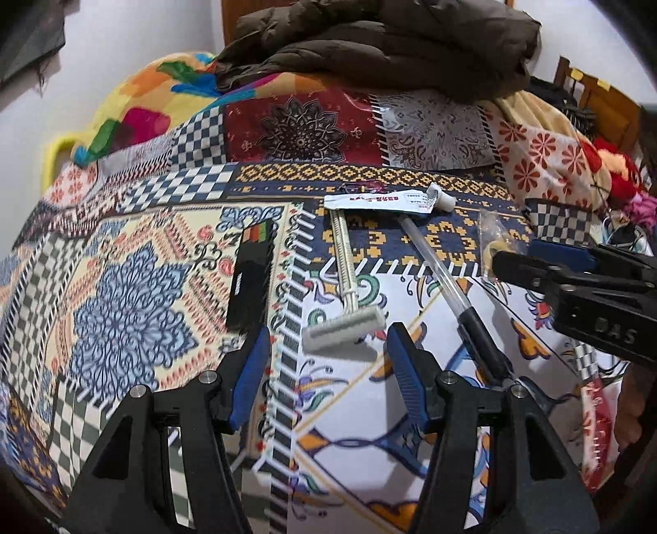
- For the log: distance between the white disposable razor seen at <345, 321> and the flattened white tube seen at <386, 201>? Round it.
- roughly 10cm
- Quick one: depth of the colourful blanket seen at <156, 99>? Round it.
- roughly 34cm
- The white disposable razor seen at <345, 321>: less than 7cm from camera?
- no
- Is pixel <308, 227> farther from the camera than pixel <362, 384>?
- yes
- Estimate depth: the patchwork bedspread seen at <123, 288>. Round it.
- roughly 14cm
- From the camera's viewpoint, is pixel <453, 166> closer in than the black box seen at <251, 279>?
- no
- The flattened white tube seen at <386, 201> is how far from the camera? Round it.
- roughly 17cm
